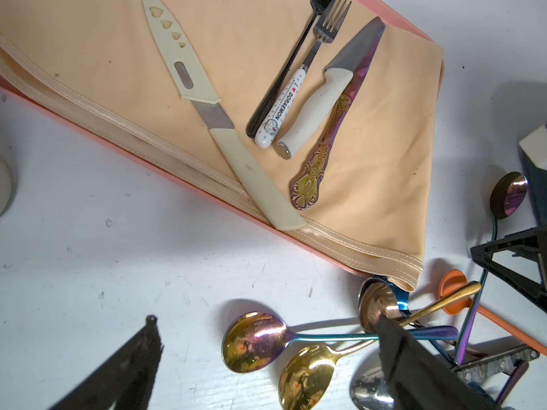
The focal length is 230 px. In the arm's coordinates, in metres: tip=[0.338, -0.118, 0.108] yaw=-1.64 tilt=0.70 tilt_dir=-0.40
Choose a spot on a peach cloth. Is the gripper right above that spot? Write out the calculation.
Peach cloth: at (76, 53)
Where the gripper would land: (238, 290)
Offset right in the picture ≈ -0.130 m
Offset up in the picture ≈ 0.170 m
Picture right, in the arm's axes = (cos(yaw), sin(yaw)) = (cos(-1.64), sin(-1.64)) = (-0.069, -0.998)
Picture up, in the arm's axes = (-sin(yaw), cos(yaw)) = (0.998, -0.069)
Move = offset right × picture right + offset up × picture up = -0.130 × (-0.069, -0.998) + 0.170 × (0.998, -0.069) = (0.179, 0.118) m
New position = tip + move = (0.338, -0.118) + (0.179, 0.118) = (0.517, 0.000) m
Length of the move = √(0.179² + 0.118²) = 0.214 m
Lined up (within 0.02 m)? 0.214 ≥ 0.02, so no
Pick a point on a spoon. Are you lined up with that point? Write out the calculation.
Spoon: at (511, 188)
Where the gripper would land: (238, 290)
Offset right in the picture ≈ 0.296 m
Offset up in the picture ≈ 0.090 m
Picture right, in the arm's axes = (cos(yaw), sin(yaw)) = (cos(-1.64), sin(-1.64)) = (-0.069, -0.998)
Picture up, in the arm's axes = (-sin(yaw), cos(yaw)) = (0.998, -0.069)
Move = offset right × picture right + offset up × picture up = 0.296 × (-0.069, -0.998) + 0.090 × (0.998, -0.069) = (0.069, -0.302) m
New position = tip + move = (0.338, -0.118) + (0.069, -0.302) = (0.407, -0.420) m
Length of the move = √(0.069² + (-0.302)²) = 0.310 m
Lined up (within 0.02 m)? 0.310 ≥ 0.02, so no
